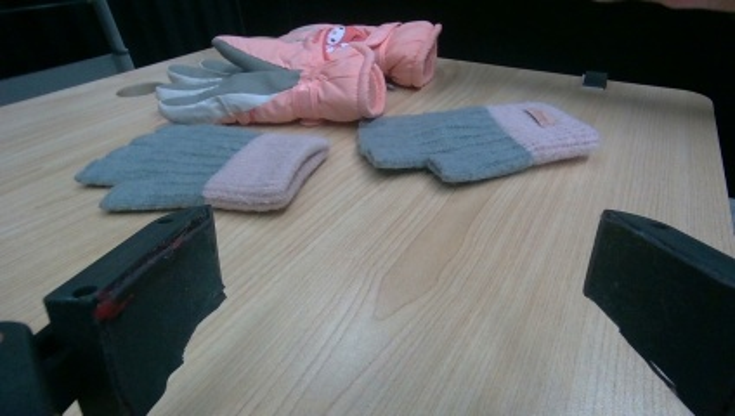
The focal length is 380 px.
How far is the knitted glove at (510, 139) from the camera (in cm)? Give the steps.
Real size ≈ 16.1 cm
Edges: (367, 155), (594, 130)
Size in pixels = √((594 − 367)² + (155 − 130)²) = 228 px
Depth = focal length × real size / size in pixels = 380 × 16.1 / 228 = 26.8 cm
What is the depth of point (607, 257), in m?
0.083
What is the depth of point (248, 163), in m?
0.236
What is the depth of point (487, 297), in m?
0.166
